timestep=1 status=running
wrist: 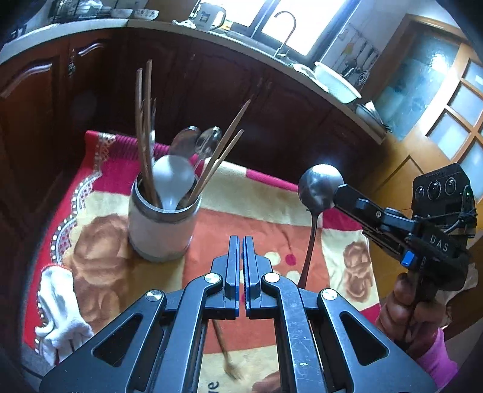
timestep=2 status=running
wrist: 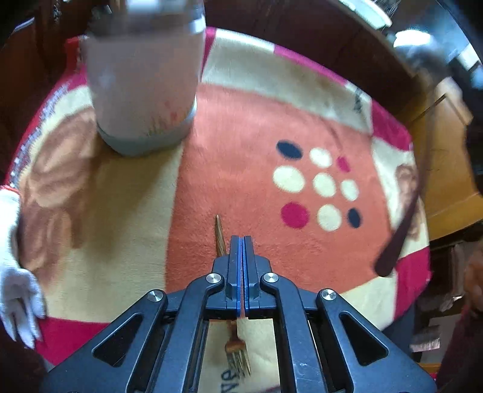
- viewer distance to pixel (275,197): 7.2 inches
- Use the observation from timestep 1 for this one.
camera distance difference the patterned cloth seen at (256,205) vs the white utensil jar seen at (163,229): 8.2 inches
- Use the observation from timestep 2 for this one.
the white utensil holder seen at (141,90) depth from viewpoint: 3.7 inches
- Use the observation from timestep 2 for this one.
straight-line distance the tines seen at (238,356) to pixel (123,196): 6.5 inches
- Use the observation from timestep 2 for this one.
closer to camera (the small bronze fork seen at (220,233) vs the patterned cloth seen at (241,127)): the small bronze fork
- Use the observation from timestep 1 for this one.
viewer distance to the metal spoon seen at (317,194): 5.5 inches
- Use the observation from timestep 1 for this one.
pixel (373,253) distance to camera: 34.9 inches
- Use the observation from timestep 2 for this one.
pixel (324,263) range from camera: 6.8 inches
